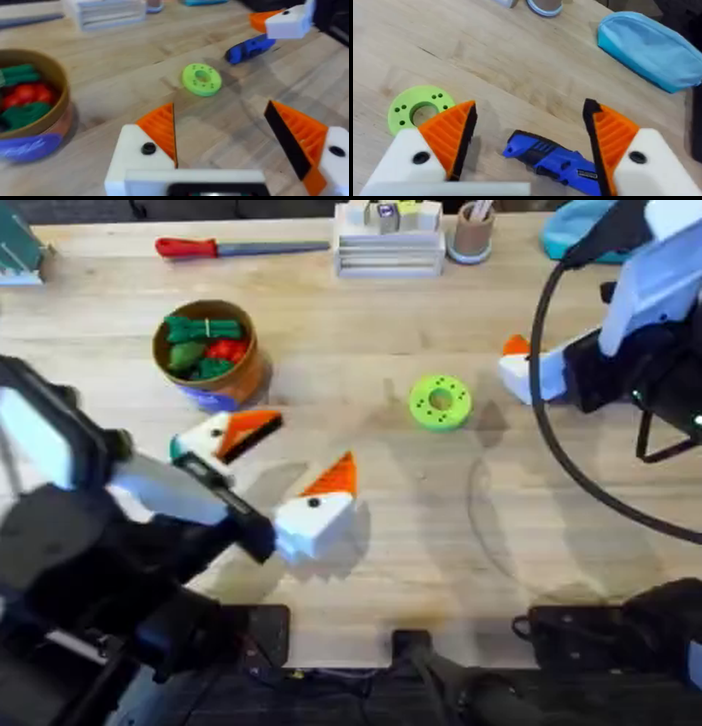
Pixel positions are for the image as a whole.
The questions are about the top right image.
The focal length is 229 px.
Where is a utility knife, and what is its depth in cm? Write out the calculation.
Pixel: (557, 163)
Opposite edges: (551, 178), (564, 147)
Size in the image = √((564 - 551)² + (178 - 147)²) = 34 px
Physical size ≈ 4.7 cm
Distance from the camera = focal length · physical size / size in the image = 229 · 4.7 / 34 = 31.7 cm
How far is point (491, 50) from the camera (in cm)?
39.9
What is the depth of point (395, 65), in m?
0.34
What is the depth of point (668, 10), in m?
2.12
